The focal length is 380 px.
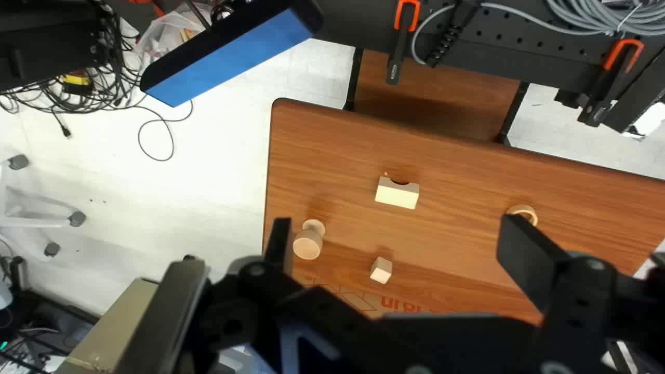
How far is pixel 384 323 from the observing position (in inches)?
3.40

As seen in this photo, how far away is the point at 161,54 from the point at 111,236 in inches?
53.19

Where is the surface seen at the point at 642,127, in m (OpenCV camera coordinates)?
(0.408, -0.079, 0.502)

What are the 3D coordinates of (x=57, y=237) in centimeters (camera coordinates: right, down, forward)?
(-158.6, 29.1, 220.0)

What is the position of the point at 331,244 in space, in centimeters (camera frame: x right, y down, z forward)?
(-0.3, 10.4, 69.5)

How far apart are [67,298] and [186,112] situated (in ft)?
6.130

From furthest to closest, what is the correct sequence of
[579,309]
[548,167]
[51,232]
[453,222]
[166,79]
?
[51,232]
[453,222]
[548,167]
[166,79]
[579,309]

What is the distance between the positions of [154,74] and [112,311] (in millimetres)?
2034

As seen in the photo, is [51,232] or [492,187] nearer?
[492,187]

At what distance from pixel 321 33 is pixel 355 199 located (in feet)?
0.860

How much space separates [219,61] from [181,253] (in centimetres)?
189.8

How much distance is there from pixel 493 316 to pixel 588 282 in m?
0.032

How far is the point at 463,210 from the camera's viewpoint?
0.598 metres

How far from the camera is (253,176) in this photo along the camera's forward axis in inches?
63.66

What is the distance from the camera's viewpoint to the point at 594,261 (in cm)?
11.6

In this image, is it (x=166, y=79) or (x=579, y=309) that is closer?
(x=579, y=309)

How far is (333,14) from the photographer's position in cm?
53.5

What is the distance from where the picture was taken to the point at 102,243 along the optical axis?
6.975ft

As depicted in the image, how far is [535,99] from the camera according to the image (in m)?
1.208

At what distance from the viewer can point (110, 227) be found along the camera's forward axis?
6.676 feet

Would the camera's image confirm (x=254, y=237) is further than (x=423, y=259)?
Yes

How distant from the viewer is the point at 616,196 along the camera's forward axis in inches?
20.96

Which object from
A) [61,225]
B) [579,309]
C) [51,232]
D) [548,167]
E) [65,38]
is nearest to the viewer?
[579,309]
